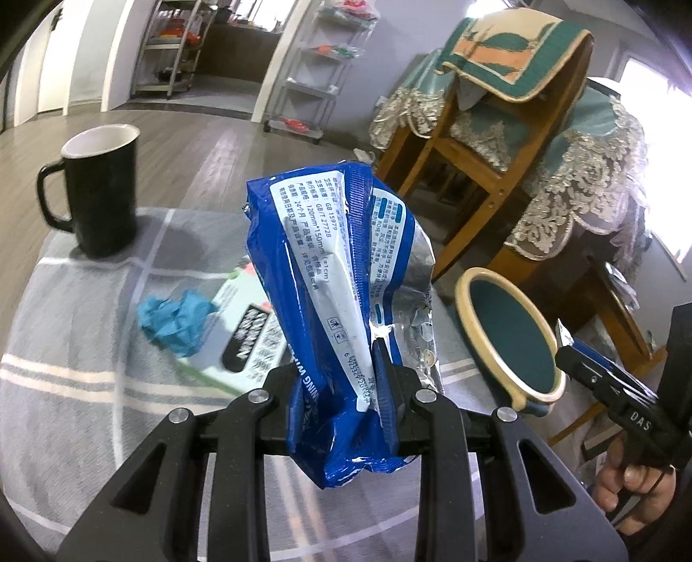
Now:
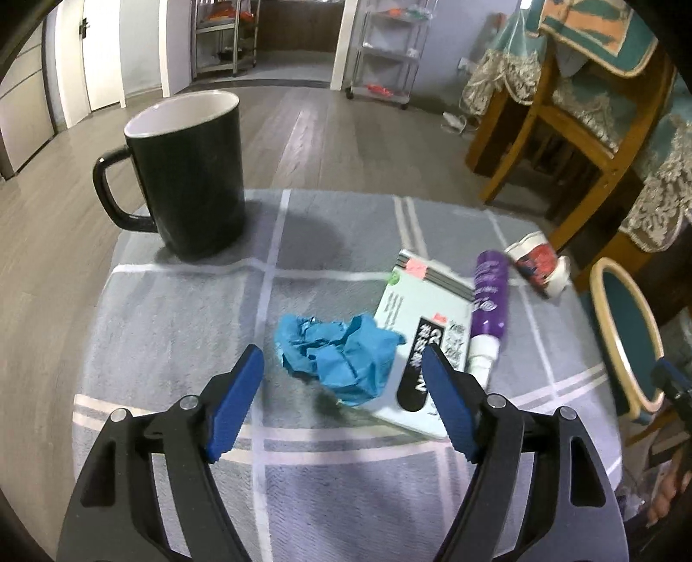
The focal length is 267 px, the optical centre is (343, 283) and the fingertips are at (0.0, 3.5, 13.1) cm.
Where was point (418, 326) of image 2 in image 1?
[246, 310]
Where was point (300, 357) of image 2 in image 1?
[147, 318]
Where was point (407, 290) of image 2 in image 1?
[243, 284]
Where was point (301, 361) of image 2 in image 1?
[147, 320]
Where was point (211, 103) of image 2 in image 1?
[120, 136]
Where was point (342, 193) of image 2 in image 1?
[217, 213]
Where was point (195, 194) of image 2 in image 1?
[101, 205]
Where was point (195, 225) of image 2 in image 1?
[99, 229]
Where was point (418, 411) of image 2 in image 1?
[237, 373]
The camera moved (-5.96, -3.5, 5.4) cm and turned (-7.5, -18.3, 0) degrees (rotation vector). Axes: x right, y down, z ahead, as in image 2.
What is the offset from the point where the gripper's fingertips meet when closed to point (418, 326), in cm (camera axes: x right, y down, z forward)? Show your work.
In image 1: (246, 310)
Lens distortion: too large to triangulate
Depth ~ 17.1 cm
Right of the camera ~ 5.0 cm
Down from the camera ~ 2.8 cm
From the fingertips = (right, down, depth) - fingertips = (5.0, 2.8, 17.1) - (0.0, 3.5, 13.1) = (5.0, -0.7, 4.0) cm
Would the fingertips close on that exact spot? no
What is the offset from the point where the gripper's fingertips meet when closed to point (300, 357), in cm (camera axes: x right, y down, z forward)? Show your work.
In image 1: (147, 318)
Lens distortion: too large to triangulate
Depth ~ 13.6 cm
Right of the camera ~ -2.3 cm
Down from the camera ~ 3.9 cm
From the fingertips = (right, down, depth) - fingertips = (-2.3, 3.9, 13.6) - (0.0, 3.5, 13.1) = (-2.3, 0.4, 0.5) cm
Would the fingertips close on that exact spot? maybe
